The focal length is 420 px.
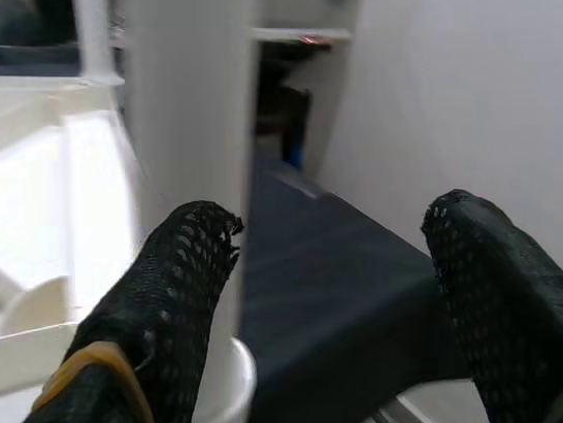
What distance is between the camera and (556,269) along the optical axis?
0.065 m

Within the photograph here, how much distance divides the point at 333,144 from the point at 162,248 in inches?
35.88

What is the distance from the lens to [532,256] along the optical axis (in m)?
0.068

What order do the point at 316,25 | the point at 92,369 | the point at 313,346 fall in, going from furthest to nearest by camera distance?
the point at 316,25
the point at 313,346
the point at 92,369

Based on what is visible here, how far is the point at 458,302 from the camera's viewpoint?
0.081m

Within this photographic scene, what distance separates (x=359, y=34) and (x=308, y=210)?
0.616 m

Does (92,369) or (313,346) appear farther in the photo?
(313,346)

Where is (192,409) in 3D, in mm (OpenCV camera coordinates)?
(-15, 33, 71)

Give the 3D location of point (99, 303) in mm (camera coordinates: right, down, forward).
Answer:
(-28, 14, 64)

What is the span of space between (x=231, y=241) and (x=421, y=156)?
2.512 ft

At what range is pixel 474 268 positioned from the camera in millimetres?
75

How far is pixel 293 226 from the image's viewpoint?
34.7 centimetres

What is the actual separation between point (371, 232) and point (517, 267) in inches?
11.45

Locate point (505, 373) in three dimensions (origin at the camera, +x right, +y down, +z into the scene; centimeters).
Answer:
(3.6, 2.6, 6.6)

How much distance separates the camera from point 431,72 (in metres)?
0.766

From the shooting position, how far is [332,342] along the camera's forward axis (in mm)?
246

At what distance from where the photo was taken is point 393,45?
0.803m

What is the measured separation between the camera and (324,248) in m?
0.325

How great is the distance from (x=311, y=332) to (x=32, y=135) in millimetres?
364

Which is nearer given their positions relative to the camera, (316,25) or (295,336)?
(295,336)

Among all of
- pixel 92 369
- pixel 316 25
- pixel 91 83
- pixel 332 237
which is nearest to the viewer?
pixel 92 369

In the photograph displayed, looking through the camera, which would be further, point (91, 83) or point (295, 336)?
point (91, 83)

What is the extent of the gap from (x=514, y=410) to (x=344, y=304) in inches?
8.31
